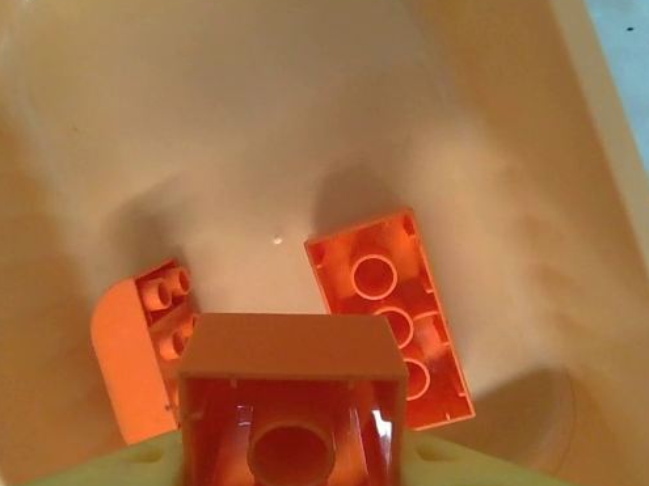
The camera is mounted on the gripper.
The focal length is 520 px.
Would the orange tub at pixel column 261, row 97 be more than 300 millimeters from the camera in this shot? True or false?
false
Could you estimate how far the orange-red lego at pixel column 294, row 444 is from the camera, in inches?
3.1
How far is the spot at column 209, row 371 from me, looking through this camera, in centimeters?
7.1
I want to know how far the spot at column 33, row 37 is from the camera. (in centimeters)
16.6
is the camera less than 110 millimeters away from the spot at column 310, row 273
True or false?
false
